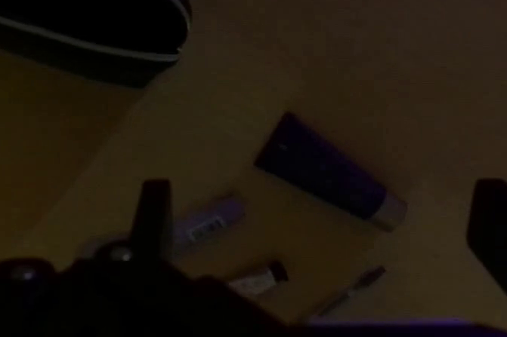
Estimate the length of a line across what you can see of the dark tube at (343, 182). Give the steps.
True size ≈ 12.3 cm
Edge pixels: (269, 137), (402, 219)
Size in pixels = √((402 - 269)² + (219 - 137)²) = 156 px
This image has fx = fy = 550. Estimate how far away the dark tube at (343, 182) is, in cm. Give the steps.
Depth = focal length · true size / size in pixels = 550 · 12.3 / 156 = 43.4 cm
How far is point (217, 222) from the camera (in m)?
0.412
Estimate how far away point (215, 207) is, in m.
0.414
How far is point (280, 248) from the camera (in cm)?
43.4
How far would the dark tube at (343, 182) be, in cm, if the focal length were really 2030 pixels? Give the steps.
Depth = focal length · true size / size in pixels = 2030 · 12.3 / 156 = 160.1 cm
